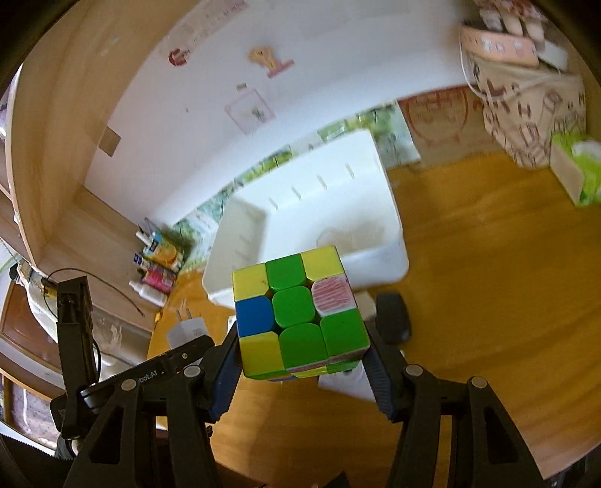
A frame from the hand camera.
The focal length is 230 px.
camera range to the puzzle cube	4.0 in
estimated depth of point (143, 190)	19.3 in
